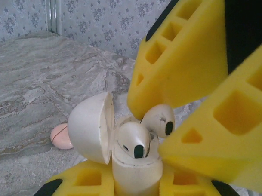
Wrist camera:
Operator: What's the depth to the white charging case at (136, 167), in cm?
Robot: 5.6 cm.
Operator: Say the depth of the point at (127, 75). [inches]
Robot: 21.0 in.
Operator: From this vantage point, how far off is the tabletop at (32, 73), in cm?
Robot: 42.8 cm.
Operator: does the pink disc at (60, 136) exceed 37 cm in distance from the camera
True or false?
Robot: False.
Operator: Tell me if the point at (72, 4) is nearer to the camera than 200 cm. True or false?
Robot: True.
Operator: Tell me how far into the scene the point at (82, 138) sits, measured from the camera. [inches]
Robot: 2.4 in.
